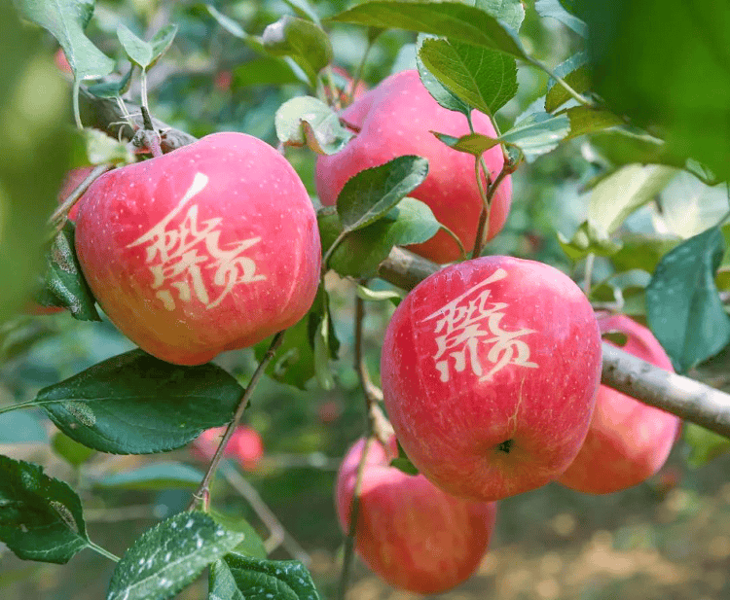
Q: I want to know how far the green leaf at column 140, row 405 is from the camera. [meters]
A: 0.387
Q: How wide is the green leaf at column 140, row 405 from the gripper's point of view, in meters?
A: 0.039
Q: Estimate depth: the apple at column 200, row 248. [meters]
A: 0.345
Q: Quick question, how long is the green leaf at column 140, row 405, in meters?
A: 0.077
